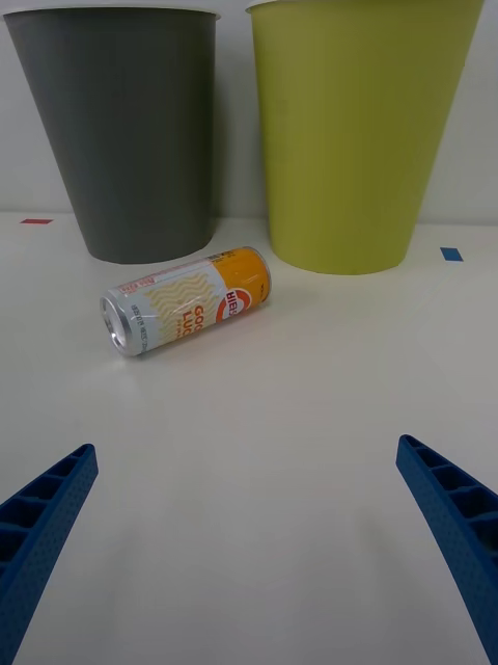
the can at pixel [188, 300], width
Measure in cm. 5.4 cm
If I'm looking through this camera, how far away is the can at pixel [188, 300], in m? 0.307 m
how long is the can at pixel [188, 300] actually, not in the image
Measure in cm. 14.0 cm
